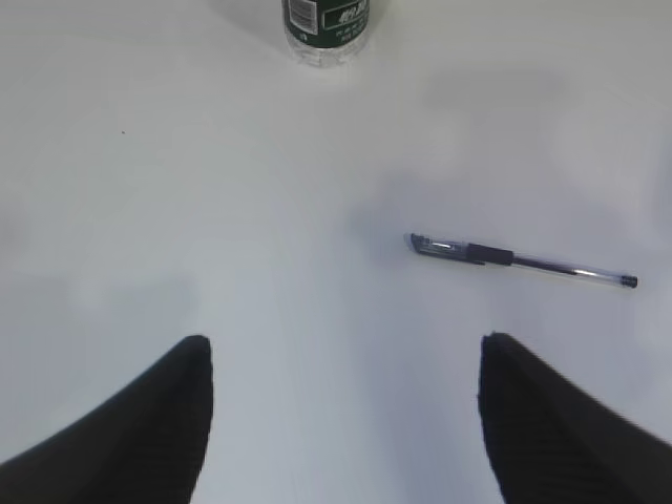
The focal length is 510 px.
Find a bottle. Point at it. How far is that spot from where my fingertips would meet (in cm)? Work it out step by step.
Where the fingertips would meet: at (346, 370), depth ~ 12.0 cm
Bottle: at (326, 30), depth ~ 33.9 cm
Ahead = object depth - fingertip depth = 33.9 - 12.0 = 21.9 cm
Right of the fingertips ~ -0.9 cm
Down from the fingertips ~ -16.5 cm
Straight-line distance = sqrt(ahead**2 + right**2 + down**2) = sqrt(21.9**2 + (-0.9)**2 + (-16.5)**2) = 27.4 cm
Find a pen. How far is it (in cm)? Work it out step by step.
Position in the image: (456, 251)
Edges: (411, 243), (637, 281)
Size in pixels = sqrt((637 - 411)**2 + (281 - 243)**2) = 229 px
Actual size ~ 15.1 cm
Distance from the camera = focal length * actual size / size in pixels = 510 * 15.1 / 229 = 33.6 cm
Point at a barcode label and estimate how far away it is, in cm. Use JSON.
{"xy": [305, 21], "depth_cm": 33.5}
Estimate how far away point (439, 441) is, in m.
0.315
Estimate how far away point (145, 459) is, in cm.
8.3
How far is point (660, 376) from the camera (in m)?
0.330
